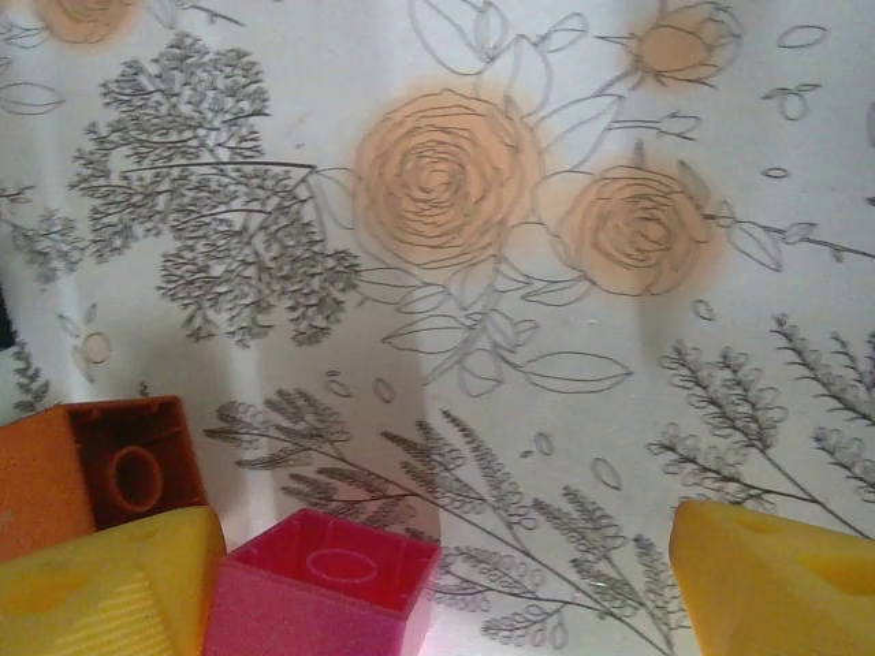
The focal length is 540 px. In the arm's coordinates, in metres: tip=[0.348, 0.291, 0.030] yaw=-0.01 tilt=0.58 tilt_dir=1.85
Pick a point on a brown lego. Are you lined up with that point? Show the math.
Brown lego: pixel (86, 468)
Spot straight below the gripper: (461, 511)
Gap right in the picture ≈ -0.064 m
Gap up in the picture ≈ 0.011 m
Picture right, in the arm's axes = (cos(yaw), sin(yaw)) = (cos(-0.01), sin(-0.01)) = (1.000, -0.010)
Picture up, in the arm's axes = (-sin(yaw), cos(yaw)) = (0.010, 1.000)
Move = gap right · picture right + gap up · picture up = -0.064 · (1.000, -0.010) + 0.011 · (0.010, 1.000) = (-0.064, 0.012) m
Target = tip + move = (0.348, 0.291) + (-0.064, 0.012) = (0.284, 0.303) m
Distance to move = √((-0.064)² + 0.012²) = 0.065 m
Lined up (within 0.02 m)? 0.065 ≥ 0.02, so no
